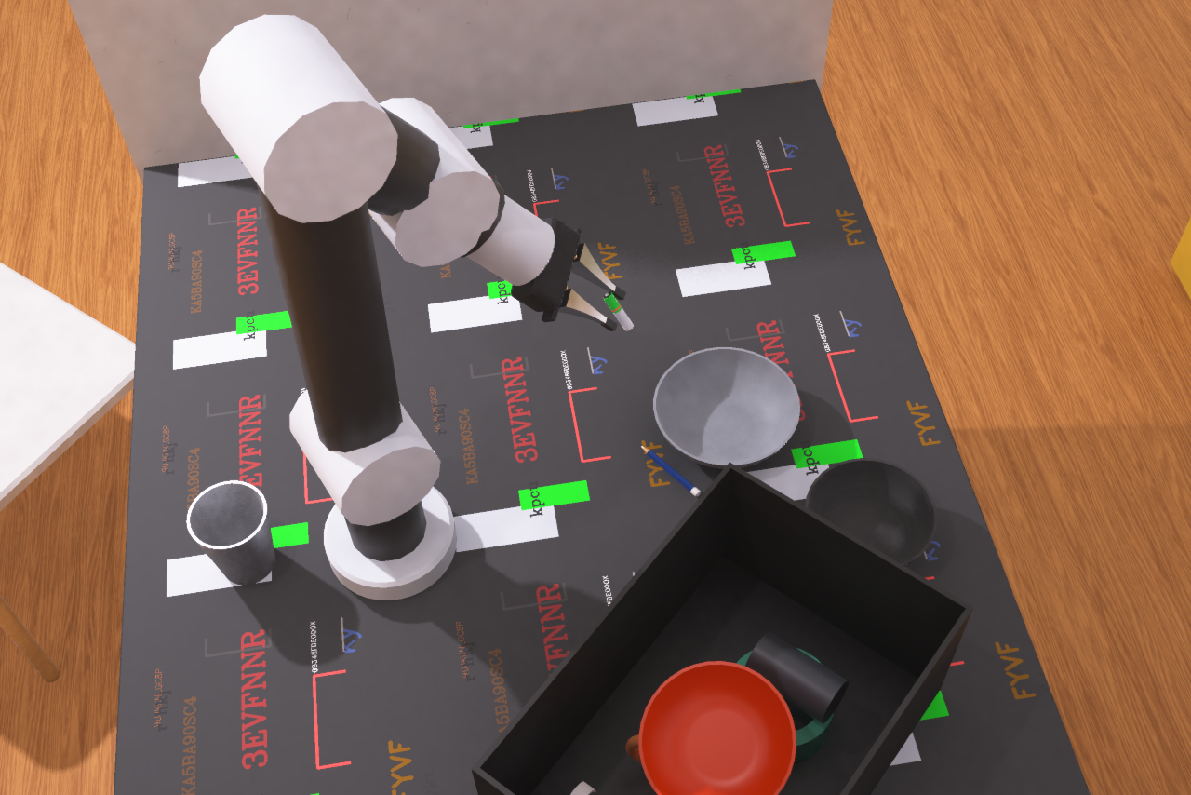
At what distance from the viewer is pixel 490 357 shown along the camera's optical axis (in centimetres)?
162.2

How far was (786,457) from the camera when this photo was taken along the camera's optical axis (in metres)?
1.527

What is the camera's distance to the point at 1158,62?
3.198 metres

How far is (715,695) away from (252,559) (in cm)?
49.6

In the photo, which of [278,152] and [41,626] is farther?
[41,626]

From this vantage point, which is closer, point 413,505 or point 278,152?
point 278,152

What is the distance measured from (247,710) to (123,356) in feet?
3.203

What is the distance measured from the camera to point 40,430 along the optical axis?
6.872ft

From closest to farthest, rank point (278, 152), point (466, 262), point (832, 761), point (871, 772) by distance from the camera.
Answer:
point (278, 152)
point (871, 772)
point (832, 761)
point (466, 262)

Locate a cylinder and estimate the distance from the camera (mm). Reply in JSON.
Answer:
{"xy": [798, 677], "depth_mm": 1268}

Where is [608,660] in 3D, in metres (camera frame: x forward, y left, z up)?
(1.298, -0.012, -0.246)

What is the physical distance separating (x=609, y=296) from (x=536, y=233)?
134 mm

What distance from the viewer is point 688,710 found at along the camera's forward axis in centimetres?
124.3

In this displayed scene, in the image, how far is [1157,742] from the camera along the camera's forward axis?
2.231m

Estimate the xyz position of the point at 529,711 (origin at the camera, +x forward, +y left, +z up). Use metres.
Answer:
(1.184, 0.056, -0.269)

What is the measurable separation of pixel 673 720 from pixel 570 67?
36.40 inches

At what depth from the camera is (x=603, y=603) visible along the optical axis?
142.6cm

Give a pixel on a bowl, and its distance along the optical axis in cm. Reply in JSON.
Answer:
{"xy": [717, 734], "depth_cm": 123.3}

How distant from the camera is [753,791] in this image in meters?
1.201
